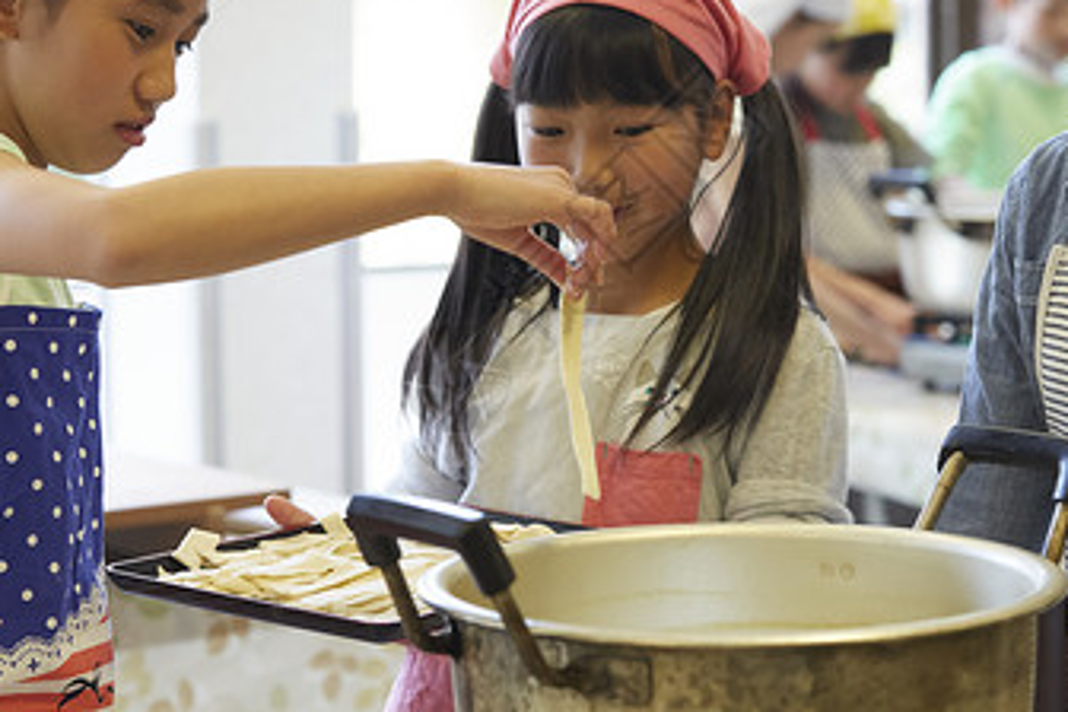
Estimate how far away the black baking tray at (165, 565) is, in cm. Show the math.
Opposite edges: (110, 562), (575, 530)
Physical size ≈ 26.9 cm
Size in the image = sqrt((575 - 110)^2 + (562 - 530)^2) = 466 px
Focal length ≈ 1850 px
Distance = focal length * physical size / size in the image = 1850 * 26.9 / 466 = 106.8 cm
